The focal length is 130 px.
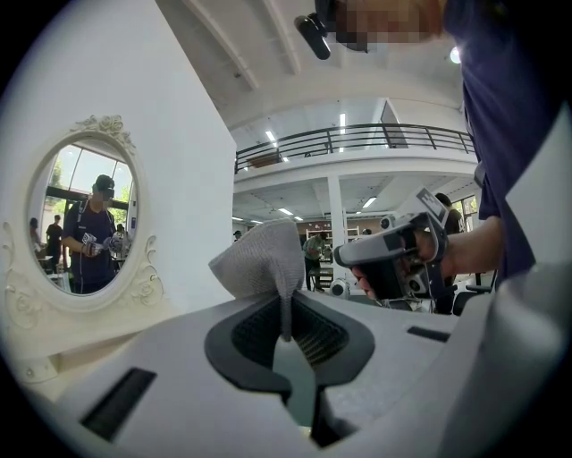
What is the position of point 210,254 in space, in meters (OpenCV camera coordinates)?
(-0.464, 0.170, 0.781)

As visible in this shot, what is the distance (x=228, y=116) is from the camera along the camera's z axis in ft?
11.271

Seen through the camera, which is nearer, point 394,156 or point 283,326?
point 283,326

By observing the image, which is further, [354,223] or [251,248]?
[354,223]

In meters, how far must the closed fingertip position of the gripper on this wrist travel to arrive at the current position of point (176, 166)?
0.820

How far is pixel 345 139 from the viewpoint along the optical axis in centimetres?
272.9

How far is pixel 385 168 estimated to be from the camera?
79.18 inches

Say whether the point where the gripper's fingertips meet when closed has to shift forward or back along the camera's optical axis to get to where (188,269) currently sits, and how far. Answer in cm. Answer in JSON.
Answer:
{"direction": "forward", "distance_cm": 50.3}

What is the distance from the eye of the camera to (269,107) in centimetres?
309.2

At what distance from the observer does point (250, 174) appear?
2.872 m

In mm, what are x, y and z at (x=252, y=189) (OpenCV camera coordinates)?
(-718, -867, 2946)

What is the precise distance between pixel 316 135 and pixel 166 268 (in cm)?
359.7

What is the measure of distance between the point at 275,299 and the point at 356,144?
368.4 cm

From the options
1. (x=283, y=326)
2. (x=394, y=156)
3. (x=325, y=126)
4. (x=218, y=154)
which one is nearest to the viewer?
(x=283, y=326)

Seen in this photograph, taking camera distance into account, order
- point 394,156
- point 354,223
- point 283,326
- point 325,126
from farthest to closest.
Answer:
1. point 354,223
2. point 325,126
3. point 394,156
4. point 283,326

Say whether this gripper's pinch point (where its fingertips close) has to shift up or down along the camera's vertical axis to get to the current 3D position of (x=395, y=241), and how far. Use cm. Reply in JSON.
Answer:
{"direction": "up", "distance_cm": 3.7}

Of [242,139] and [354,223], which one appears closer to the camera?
[242,139]

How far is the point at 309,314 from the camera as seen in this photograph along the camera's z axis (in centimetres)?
7.9

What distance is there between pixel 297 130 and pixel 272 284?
515.8 centimetres

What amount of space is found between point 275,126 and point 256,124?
65.8 cm

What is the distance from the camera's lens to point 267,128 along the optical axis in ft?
12.977

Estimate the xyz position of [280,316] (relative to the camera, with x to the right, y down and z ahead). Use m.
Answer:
(-0.003, 0.070, 0.096)

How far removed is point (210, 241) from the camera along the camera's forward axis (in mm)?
791

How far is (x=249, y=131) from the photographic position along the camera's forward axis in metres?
4.087

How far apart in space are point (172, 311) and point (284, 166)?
273.0cm

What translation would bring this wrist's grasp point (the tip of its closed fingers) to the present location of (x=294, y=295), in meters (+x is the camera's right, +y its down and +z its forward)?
(0.000, -0.001, -0.012)

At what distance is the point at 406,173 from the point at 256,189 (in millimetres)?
3104
